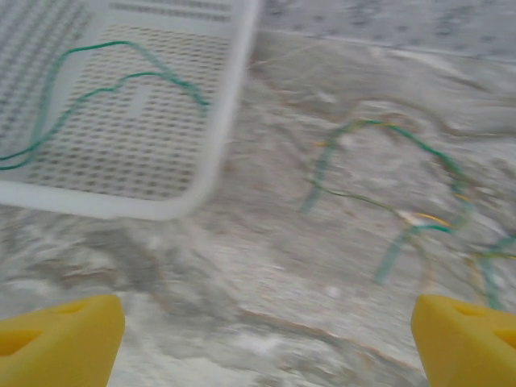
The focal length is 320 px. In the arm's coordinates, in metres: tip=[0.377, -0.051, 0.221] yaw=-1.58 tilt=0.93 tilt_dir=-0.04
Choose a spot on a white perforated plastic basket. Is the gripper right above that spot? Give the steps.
White perforated plastic basket: pixel (139, 153)
Spot straight below the gripper: (257, 344)
Error right in the picture ~ -0.131 m
Error up in the picture ~ 0.187 m
Picture right, in the arm's axes = (cos(yaw), sin(yaw)) = (cos(-1.58), sin(-1.58)) = (-0.009, -1.000)
Picture up, in the arm's axes = (-sin(yaw), cos(yaw)) = (1.000, -0.009)
Move = error right * picture right + error up * picture up = -0.131 * (-0.009, -1.000) + 0.187 * (1.000, -0.009) = (0.188, 0.129) m
Target = tip + move = (0.377, -0.051) + (0.188, 0.129) = (0.565, 0.078) m
Length of the move = sqrt(0.188**2 + 0.129**2) = 0.228 m
Lined up (within 0.02 m)? 0.228 >= 0.02, so no
